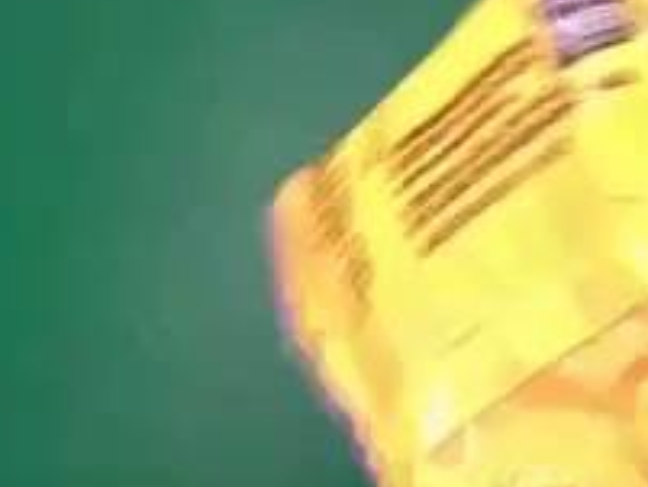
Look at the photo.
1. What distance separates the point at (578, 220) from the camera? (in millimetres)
It's 110 mm away.
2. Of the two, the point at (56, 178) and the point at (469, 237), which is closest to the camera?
The point at (469, 237) is in front.
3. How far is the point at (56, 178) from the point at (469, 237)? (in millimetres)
Around 287 mm, point to point.
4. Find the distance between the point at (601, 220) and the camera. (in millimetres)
Roughly 109 mm.
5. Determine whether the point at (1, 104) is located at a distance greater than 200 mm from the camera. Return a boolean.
true
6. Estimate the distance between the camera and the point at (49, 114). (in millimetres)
I'd estimate 393 mm.
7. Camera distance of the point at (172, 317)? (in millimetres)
Estimated at 379 mm.
